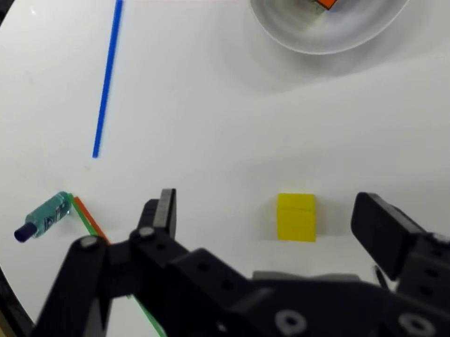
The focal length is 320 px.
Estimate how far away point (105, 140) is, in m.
0.542
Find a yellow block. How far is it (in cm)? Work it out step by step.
Position in the image: (296, 220)
Edges: (295, 240), (296, 194)
Apparent span = sqrt((296 - 295)**2 + (240 - 194)**2) = 46 px
Actual span ~ 6.6 cm
Depth = focal length * actual span / apparent span = 320 * 6.6 / 46 = 45.9 cm
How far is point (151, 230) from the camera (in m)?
0.117
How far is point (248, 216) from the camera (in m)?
0.513
